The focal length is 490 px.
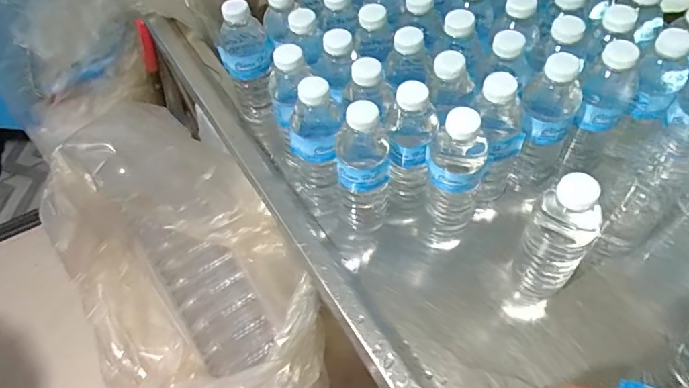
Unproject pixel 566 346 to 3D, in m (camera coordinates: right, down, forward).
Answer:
(0.228, 0.157, 0.499)

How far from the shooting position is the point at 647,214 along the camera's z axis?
518 mm

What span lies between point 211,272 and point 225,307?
9.2 cm

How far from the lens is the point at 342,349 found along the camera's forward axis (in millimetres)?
791

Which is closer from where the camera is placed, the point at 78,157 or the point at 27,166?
the point at 78,157

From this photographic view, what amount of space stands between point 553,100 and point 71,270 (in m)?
0.84

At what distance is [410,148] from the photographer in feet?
1.66

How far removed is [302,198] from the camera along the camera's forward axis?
0.61 m

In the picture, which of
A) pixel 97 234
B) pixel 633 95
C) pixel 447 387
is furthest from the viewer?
pixel 97 234

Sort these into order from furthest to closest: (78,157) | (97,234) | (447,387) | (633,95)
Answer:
1. (97,234)
2. (78,157)
3. (633,95)
4. (447,387)

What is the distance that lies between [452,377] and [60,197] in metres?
0.69

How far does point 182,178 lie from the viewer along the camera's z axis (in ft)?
3.34

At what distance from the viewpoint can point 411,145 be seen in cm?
50.5

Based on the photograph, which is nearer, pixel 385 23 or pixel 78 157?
pixel 385 23

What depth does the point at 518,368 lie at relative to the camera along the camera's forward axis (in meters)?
0.50

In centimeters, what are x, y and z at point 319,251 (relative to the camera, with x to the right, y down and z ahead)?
(-2.9, 6.7, 56.6)

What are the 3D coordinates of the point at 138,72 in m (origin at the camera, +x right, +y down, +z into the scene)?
(-0.566, -0.333, 1.335)

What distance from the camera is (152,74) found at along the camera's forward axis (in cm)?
135.2

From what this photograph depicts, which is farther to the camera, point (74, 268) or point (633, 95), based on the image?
point (74, 268)

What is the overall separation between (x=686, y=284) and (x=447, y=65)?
0.43 m

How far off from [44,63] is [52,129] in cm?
17.6

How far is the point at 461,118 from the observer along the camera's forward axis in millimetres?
448

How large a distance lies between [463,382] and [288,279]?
1.437ft
